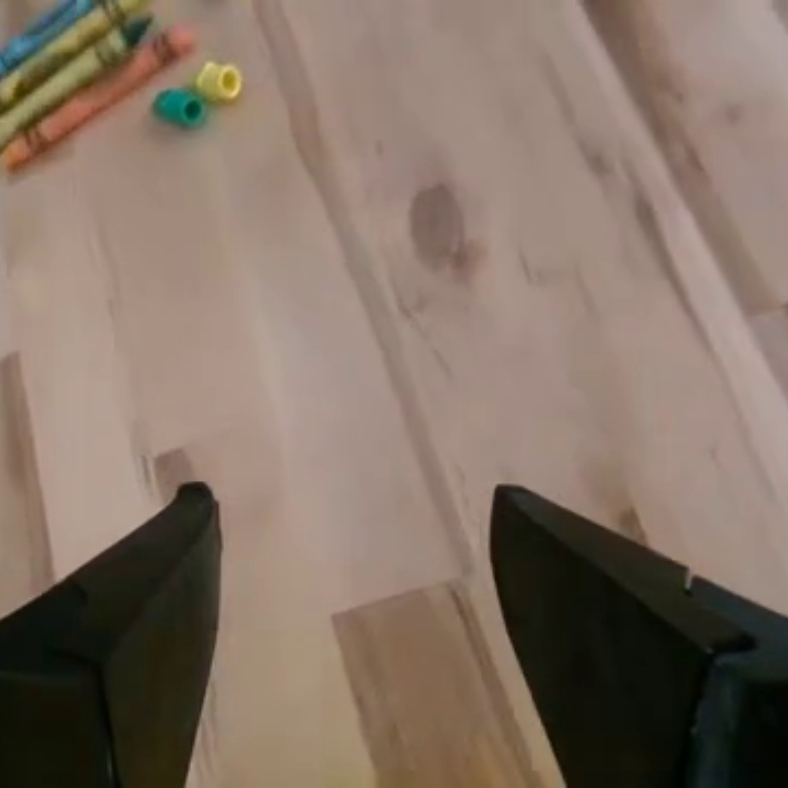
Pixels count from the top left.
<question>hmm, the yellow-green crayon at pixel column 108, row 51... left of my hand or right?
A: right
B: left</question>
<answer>B</answer>
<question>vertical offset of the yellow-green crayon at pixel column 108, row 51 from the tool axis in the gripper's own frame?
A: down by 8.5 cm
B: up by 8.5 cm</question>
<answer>B</answer>
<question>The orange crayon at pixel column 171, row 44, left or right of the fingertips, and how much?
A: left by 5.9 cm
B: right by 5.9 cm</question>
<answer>A</answer>
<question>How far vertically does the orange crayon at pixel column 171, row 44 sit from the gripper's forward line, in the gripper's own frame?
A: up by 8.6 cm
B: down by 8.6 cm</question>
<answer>A</answer>
